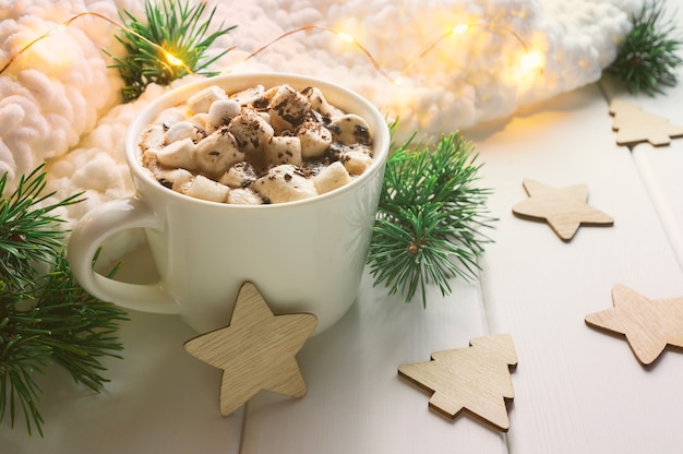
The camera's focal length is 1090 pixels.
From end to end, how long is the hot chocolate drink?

Judging from the image, the hot chocolate drink is about 8.8 cm long.

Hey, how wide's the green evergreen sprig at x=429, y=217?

Measured across, the green evergreen sprig at x=429, y=217 comes to 5.1 cm.

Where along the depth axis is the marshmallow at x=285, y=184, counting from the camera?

The distance from the camera to the marshmallow at x=285, y=184 is 39.8 cm.

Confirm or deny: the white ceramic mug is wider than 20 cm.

no

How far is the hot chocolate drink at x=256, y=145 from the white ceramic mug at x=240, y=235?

The Euclidean distance from the hot chocolate drink at x=256, y=145 to the white ceramic mug at x=240, y=235 measures 4.3 cm.

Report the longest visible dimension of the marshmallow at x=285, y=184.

The span of the marshmallow at x=285, y=184 along its longest direction is 2.2 cm.

